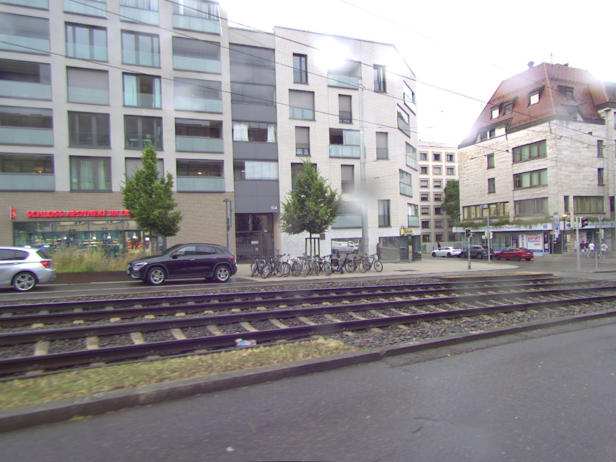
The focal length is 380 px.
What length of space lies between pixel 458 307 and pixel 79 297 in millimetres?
9015

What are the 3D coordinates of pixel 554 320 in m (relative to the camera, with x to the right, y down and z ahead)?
(4.54, 1.59, 7.18)

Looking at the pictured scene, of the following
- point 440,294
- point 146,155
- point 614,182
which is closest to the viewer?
point 440,294

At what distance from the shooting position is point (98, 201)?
25.2 m

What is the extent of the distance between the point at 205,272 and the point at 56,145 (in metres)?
16.6

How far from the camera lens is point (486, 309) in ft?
29.6

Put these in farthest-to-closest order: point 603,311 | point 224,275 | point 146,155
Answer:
point 146,155 > point 224,275 > point 603,311

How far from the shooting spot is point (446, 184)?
78862 mm

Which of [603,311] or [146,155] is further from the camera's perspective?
[146,155]

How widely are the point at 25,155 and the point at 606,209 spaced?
58.7 metres

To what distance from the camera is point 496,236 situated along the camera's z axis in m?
51.7

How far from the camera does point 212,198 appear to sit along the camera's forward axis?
28073 millimetres

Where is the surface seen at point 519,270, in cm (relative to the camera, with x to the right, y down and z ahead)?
(1061, 193, 1952)

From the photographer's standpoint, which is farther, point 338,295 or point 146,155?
point 146,155

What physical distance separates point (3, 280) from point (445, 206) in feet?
249

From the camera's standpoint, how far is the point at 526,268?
20.6 m

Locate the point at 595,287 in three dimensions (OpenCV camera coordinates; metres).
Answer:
(11.00, 2.07, 15.02)

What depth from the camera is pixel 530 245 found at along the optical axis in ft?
151

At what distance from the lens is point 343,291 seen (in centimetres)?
1232

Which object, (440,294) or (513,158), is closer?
(440,294)

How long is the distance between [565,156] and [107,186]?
46.8m

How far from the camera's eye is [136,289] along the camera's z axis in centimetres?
1212

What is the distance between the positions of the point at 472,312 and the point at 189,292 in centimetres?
700
